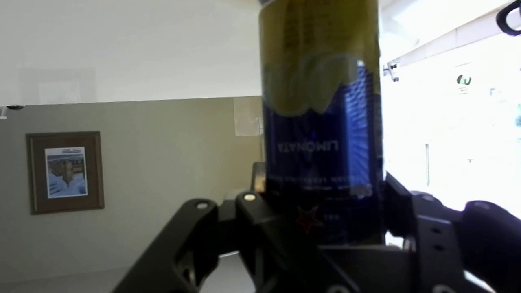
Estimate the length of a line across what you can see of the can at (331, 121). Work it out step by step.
True size ≈ 5.1 cm
Opposite edges: (264, 123), (381, 120)
Apparent size = sqrt((381 - 264)^2 + (123 - 120)^2) = 117 px
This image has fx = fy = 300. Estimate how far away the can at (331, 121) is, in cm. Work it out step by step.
Depth = focal length * true size / apparent size = 300 * 5.1 / 117 = 13.1 cm
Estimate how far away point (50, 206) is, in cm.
196.8
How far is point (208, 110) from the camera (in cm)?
233.0
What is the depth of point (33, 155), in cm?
196.4
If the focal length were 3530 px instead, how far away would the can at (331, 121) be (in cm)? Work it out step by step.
Depth = focal length * true size / apparent size = 3530 * 5.1 / 117 = 153.9 cm
